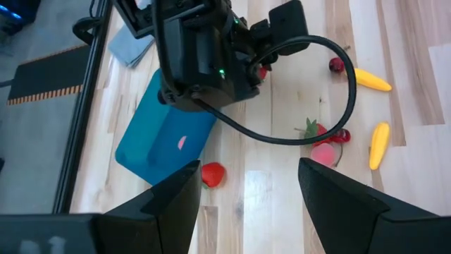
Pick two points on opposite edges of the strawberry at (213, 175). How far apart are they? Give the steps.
Physical size ~ 3.9 cm
Edges: (213, 162), (213, 187)
Apparent size = 187 - 162 = 25 px
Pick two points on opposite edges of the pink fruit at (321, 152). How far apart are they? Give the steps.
Physical size ~ 3.0 cm
Edges: (313, 148), (334, 158)
Apparent size = sqrt((334 - 313)**2 + (158 - 148)**2) = 23 px
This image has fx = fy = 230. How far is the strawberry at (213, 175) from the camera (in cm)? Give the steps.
Depth = focal length * physical size / apparent size = 230 * 3.9 / 25 = 35.9 cm
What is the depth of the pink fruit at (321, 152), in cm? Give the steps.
Depth = focal length * physical size / apparent size = 230 * 3.0 / 23 = 30.0 cm
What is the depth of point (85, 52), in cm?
211.6
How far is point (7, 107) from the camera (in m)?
2.428
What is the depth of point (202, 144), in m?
0.404
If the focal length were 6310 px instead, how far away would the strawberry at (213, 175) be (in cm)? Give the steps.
Depth = focal length * physical size / apparent size = 6310 * 3.9 / 25 = 984.4 cm
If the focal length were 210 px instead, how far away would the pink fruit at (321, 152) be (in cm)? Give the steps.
Depth = focal length * physical size / apparent size = 210 * 3.0 / 23 = 27.4 cm
